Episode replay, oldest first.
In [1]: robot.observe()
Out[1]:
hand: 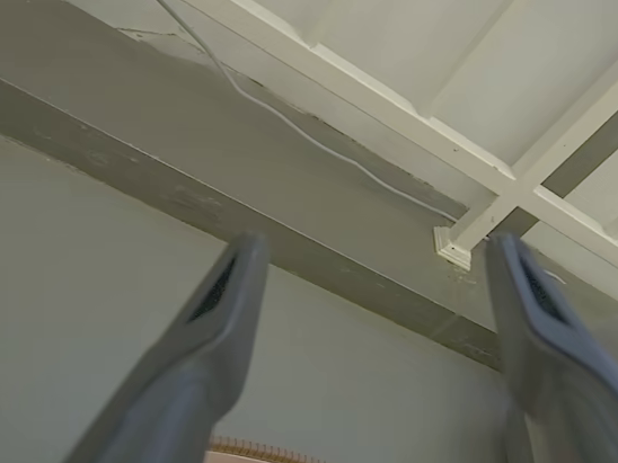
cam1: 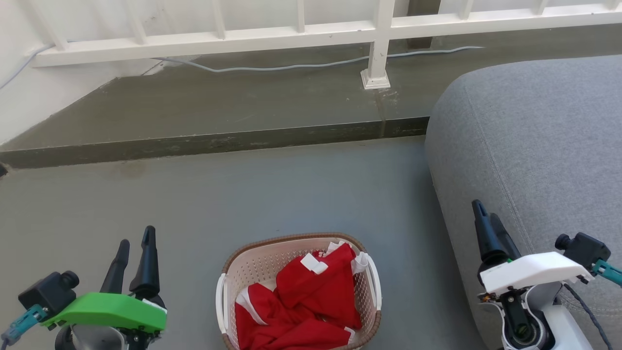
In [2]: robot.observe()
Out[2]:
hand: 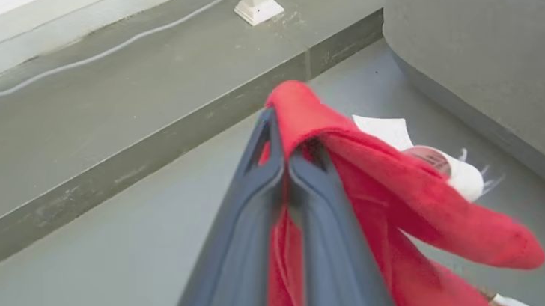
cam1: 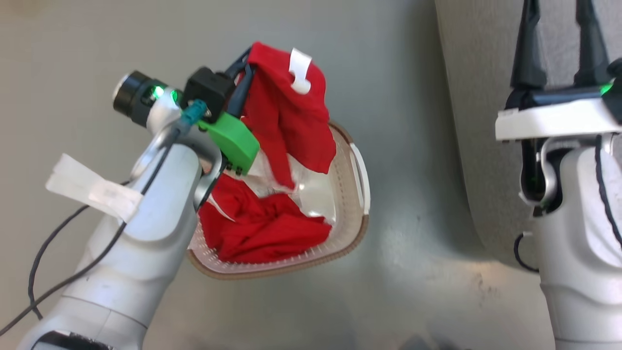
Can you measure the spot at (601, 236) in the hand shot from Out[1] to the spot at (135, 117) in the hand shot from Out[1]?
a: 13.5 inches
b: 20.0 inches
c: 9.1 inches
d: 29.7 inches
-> d
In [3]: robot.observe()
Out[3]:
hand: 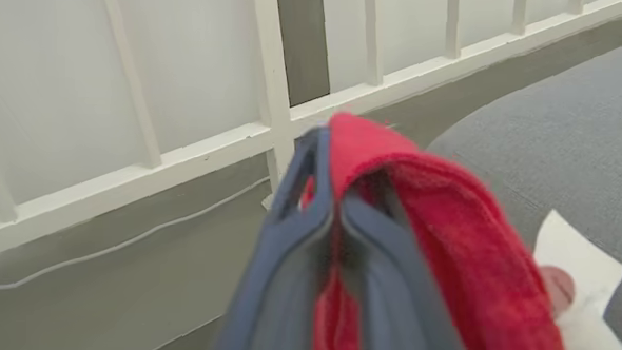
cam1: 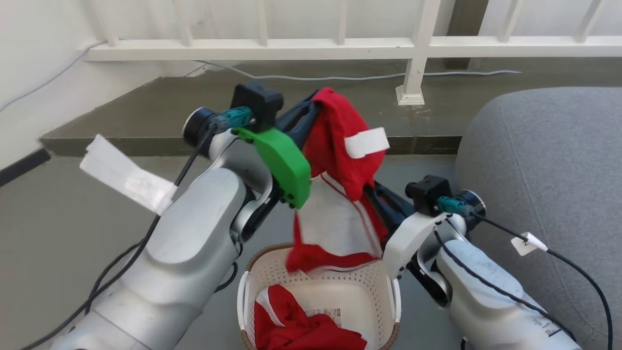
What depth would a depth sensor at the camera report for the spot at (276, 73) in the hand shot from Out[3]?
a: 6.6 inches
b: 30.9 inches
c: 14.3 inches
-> b
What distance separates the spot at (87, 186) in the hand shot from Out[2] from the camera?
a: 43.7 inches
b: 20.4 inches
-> b
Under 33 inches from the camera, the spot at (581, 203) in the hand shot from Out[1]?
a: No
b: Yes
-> a
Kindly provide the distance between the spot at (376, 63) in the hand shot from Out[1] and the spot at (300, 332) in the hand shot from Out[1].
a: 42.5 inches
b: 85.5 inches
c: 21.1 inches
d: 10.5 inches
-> c
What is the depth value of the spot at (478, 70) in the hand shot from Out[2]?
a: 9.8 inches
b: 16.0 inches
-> b
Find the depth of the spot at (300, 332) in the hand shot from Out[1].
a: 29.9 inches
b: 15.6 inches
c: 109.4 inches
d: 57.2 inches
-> a
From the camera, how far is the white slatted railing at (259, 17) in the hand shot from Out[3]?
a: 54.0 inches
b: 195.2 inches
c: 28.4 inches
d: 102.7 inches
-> c
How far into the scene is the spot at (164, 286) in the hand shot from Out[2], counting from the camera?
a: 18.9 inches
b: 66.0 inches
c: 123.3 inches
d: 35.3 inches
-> a
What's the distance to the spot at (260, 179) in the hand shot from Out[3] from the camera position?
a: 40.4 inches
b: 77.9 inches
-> a
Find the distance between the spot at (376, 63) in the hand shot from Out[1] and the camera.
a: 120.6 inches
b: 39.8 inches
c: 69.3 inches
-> b
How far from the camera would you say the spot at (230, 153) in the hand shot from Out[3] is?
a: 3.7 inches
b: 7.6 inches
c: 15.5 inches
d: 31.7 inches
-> d
